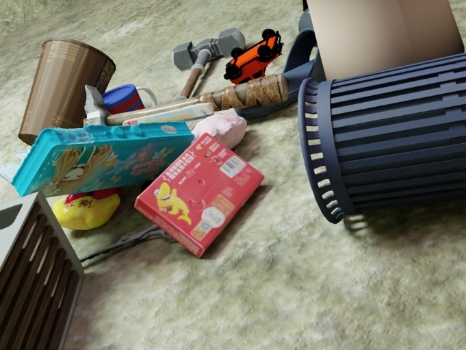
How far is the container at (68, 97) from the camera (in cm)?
106.0
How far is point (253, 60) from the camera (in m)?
0.879
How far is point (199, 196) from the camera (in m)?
0.680
